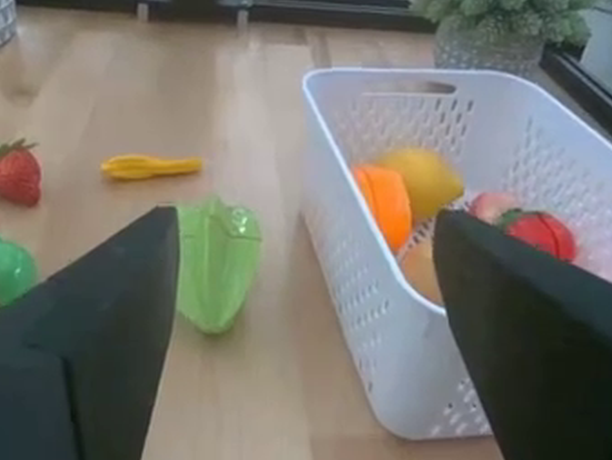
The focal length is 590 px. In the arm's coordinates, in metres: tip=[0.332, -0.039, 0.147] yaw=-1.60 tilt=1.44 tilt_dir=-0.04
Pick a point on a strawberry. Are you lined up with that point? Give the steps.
Strawberry: at (9, 168)
Spot straight below the gripper: below the picture
Error right in the picture ≈ -0.140 m
Error up in the picture ≈ 0.214 m
Picture right, in the arm's axes = (cos(yaw), sin(yaw)) = (cos(-1.60), sin(-1.60)) = (-0.029, -1.000)
Picture up, in the arm's axes = (-sin(yaw), cos(yaw)) = (1.000, -0.029)
Move = error right · picture right + error up · picture up = -0.140 · (-0.029, -1.000) + 0.214 · (1.000, -0.029) = (0.218, 0.134) m
New position = tip + move = (0.332, -0.039) + (0.218, 0.134) = (0.550, 0.095) m
Distance to move = √(0.218² + 0.134²) = 0.256 m
Lined up (within 0.02 m)? 0.256 ≥ 0.02, so no
